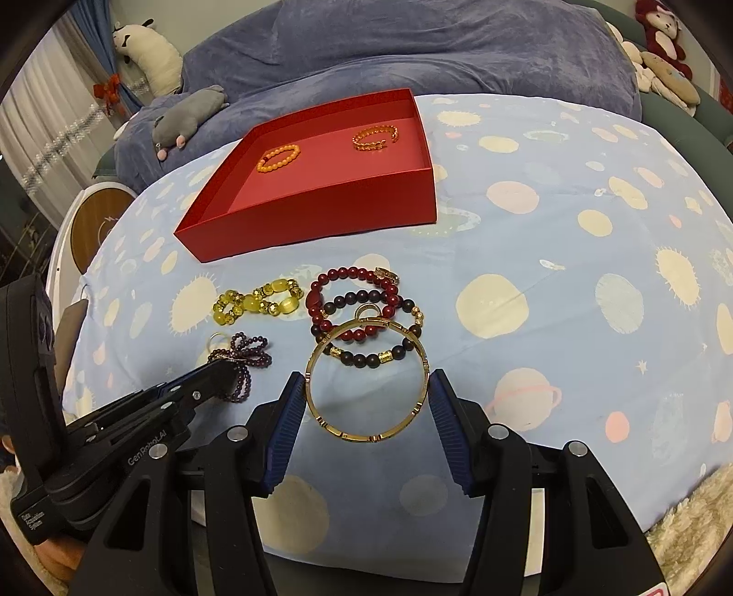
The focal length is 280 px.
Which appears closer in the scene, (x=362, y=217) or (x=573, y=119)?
(x=362, y=217)

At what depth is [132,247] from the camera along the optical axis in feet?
1.193

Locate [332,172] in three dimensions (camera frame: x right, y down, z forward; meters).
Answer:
(-0.039, -0.152, 0.291)

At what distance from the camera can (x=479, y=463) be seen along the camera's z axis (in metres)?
0.067

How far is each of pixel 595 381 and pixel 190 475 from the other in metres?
0.196

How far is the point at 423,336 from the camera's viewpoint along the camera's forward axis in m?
0.167

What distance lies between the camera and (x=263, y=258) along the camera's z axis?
0.788 ft

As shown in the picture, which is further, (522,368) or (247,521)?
(522,368)

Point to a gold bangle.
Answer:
(367,381)

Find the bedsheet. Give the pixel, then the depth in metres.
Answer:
(527, 239), 0.185 metres

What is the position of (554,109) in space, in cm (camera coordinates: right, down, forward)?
(30.4, -32.5, 30.1)

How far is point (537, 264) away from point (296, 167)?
29.7 centimetres

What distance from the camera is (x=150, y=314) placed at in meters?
0.249

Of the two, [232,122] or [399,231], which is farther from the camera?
[232,122]

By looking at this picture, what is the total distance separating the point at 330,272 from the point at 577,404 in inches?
7.30

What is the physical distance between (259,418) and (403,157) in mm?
287

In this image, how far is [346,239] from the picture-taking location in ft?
0.741

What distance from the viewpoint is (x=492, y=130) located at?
0.281m

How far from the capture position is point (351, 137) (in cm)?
33.4
